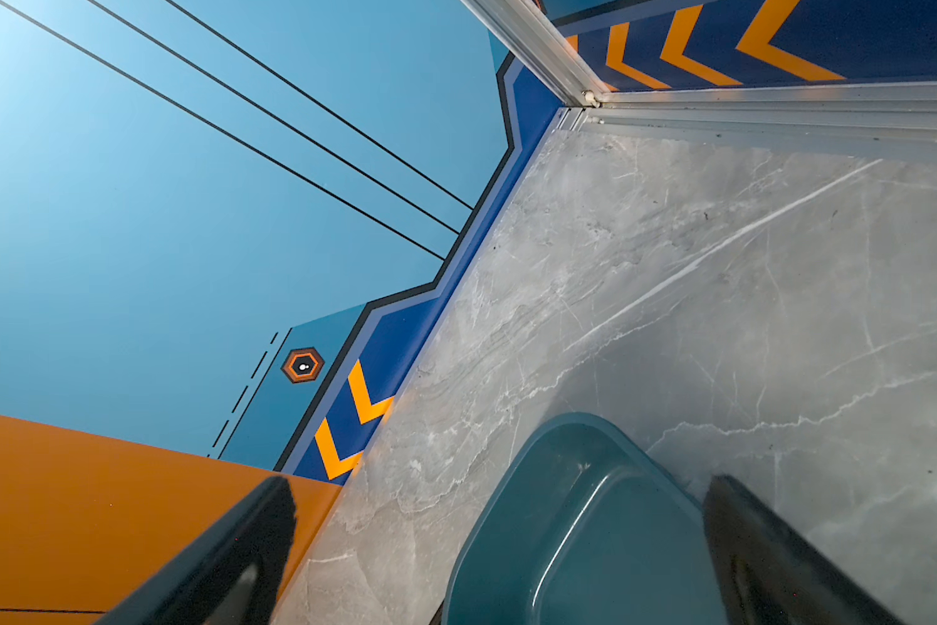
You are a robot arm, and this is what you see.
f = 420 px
pre-approach gripper alignment for the dark blue tray at column 593, row 543: Right: 62 millimetres and down: 178 millimetres.
the dark blue tray at column 593, row 543 distance along gripper axis: 96 millimetres.
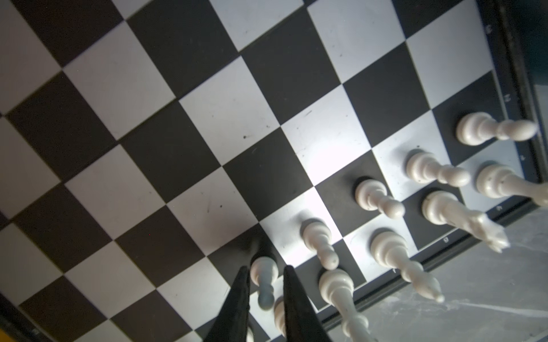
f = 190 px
pre-approach gripper alignment for the checkered board at column 207, row 118: Left: 28 millimetres and up: 66 millimetres.
the pawn at column 263, row 274 distance along gripper axis: 7 millimetres.
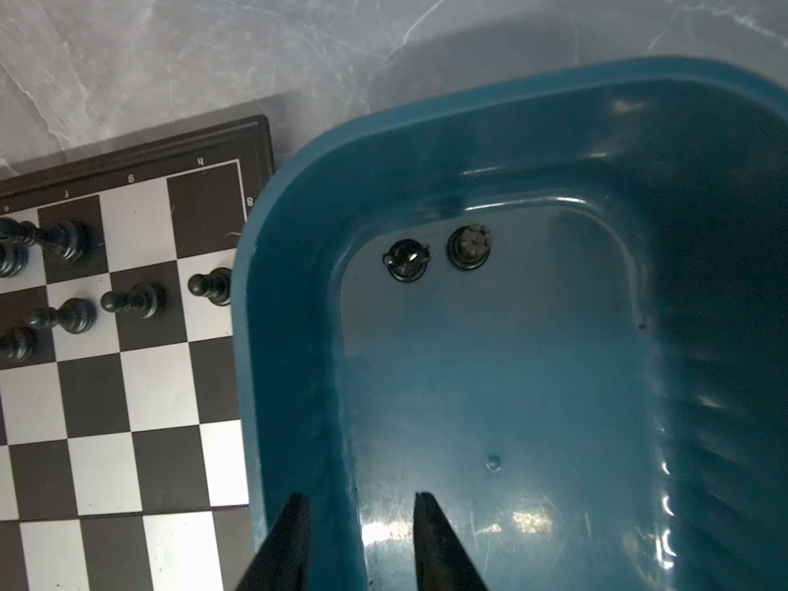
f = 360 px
pre-approach gripper alignment for the blue tray at column 744, row 247: Right: 118 millimetres and up: 54 millimetres.
the blue tray at column 744, row 247 distance along gripper axis: 41 millimetres.
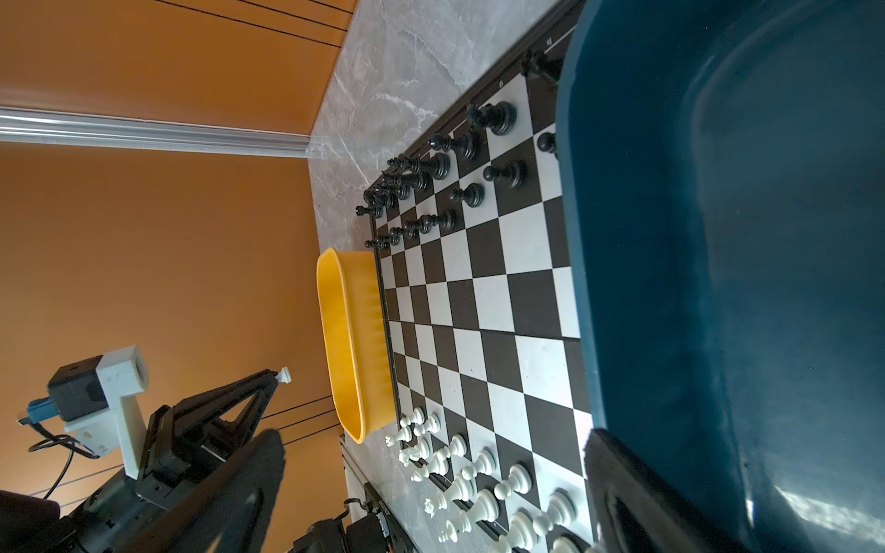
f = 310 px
pre-approach gripper alignment for the dark blue tray at column 718, row 240: Right: 114 millimetres and up: 41 millimetres.
the dark blue tray at column 718, row 240 distance along gripper axis: 51 millimetres.
